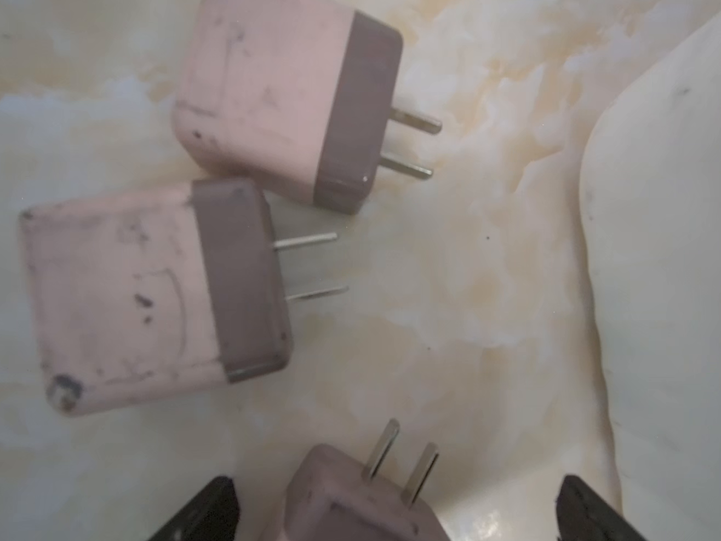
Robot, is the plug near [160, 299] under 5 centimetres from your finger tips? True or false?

false

